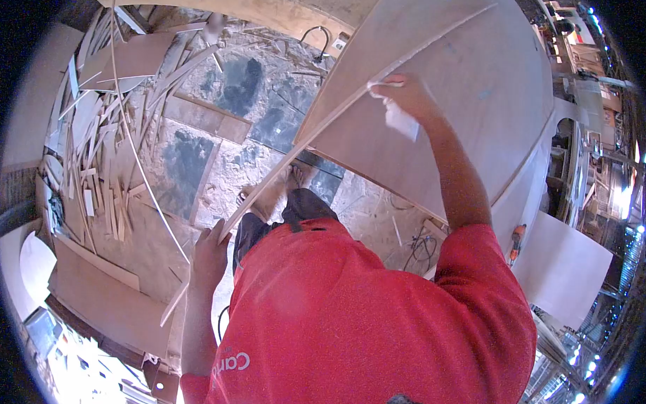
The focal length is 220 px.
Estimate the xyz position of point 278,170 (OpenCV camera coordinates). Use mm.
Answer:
(-85, -61, 410)

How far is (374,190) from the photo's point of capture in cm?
153.5

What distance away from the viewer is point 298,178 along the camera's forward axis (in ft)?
4.404

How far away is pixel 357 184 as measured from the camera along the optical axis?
1.470m

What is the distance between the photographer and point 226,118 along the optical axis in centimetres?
113.7

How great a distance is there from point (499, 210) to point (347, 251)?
0.826 meters

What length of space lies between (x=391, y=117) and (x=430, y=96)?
0.089m

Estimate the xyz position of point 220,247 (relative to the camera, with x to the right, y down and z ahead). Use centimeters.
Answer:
(-21.2, 9.1, 40.4)

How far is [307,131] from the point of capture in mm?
431

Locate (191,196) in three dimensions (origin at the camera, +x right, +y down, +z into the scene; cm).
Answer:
(-82.3, -4.3, 117.2)

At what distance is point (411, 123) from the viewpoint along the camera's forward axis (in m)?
0.395

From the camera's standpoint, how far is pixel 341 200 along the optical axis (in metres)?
1.454

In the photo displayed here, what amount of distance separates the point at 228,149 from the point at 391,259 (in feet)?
4.977

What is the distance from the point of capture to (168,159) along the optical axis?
107.8cm

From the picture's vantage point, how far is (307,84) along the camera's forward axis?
1.238 meters
